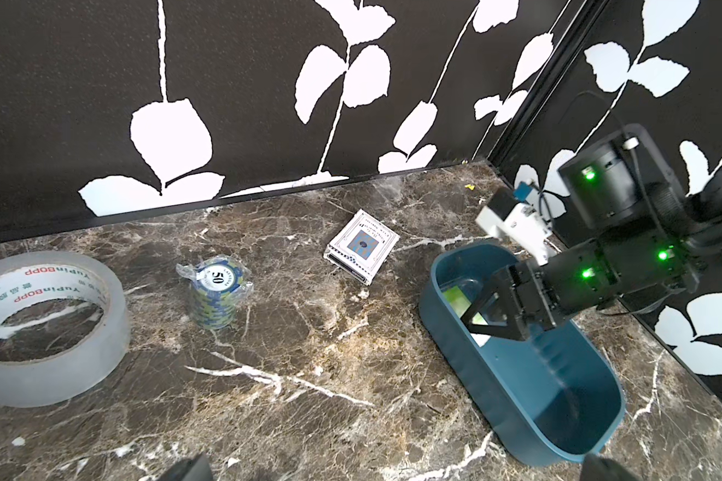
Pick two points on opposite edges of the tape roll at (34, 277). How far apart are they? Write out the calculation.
True size: about 10.6 cm
Opposite edges: (15, 255), (47, 404)
Size in pixels = sqrt((47 - 15)^2 + (404 - 255)^2) = 152 px
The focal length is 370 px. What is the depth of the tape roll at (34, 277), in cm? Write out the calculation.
Depth = focal length * true size / size in pixels = 370 * 10.6 / 152 = 25.8 cm
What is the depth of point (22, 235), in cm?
33.1
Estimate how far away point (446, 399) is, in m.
0.400
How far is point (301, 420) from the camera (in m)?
0.329
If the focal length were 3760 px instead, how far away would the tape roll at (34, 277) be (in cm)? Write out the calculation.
Depth = focal length * true size / size in pixels = 3760 * 10.6 / 152 = 262.2 cm
